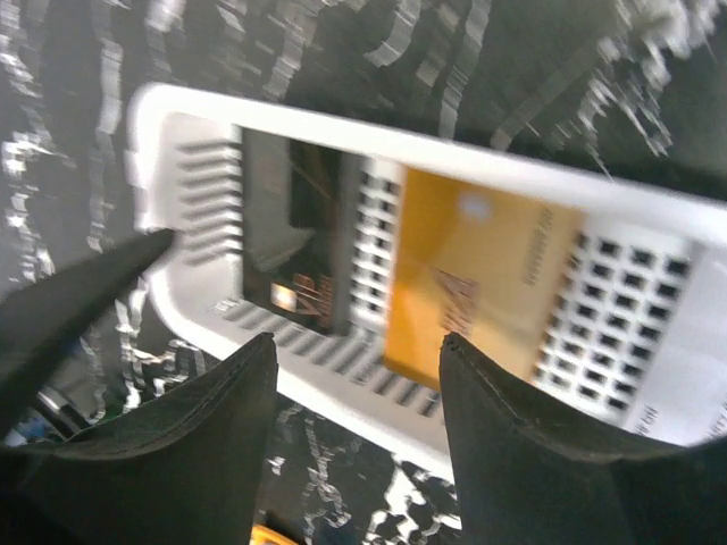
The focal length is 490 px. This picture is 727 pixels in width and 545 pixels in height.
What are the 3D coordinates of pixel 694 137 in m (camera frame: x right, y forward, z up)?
(0.090, 0.134, 0.037)

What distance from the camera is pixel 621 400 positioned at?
0.16 m

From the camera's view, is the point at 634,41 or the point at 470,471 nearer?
the point at 470,471

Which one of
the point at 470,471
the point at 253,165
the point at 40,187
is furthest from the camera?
the point at 40,187

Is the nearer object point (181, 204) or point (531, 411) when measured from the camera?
point (531, 411)

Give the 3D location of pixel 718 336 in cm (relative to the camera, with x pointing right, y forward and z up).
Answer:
(9.8, 13.4, -1.8)

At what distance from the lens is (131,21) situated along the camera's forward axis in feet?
0.75

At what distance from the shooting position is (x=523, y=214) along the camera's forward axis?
14.6 cm

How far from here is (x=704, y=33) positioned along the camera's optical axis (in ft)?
0.41

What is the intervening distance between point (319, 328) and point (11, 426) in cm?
11.5

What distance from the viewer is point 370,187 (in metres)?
0.19

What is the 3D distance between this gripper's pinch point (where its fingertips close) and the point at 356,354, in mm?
59

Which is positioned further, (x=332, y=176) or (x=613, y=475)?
(x=332, y=176)

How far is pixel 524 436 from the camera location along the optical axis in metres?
0.07

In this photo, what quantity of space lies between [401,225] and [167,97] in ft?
0.31

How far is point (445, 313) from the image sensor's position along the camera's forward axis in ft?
0.57

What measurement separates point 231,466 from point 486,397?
2.04 inches

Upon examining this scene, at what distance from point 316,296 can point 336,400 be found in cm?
4.8

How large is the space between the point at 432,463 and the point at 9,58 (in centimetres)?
32.7

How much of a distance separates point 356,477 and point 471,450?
16.7 centimetres

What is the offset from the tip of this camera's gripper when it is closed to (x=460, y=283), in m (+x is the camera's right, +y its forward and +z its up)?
(0.035, 0.017, 0.017)

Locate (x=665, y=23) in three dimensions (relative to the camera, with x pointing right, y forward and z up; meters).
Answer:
(0.079, 0.129, 0.066)

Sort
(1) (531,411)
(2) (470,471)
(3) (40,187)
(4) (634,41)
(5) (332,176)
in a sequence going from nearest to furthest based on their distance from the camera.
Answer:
(1) (531,411), (2) (470,471), (4) (634,41), (5) (332,176), (3) (40,187)

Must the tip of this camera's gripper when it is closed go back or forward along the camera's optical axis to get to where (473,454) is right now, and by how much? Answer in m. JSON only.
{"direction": "back", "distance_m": 0.044}

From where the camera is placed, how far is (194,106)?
0.17 metres

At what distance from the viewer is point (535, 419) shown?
8.1 cm

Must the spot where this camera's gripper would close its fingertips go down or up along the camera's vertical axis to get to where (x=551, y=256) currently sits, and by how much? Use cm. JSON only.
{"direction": "up", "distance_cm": 2.5}
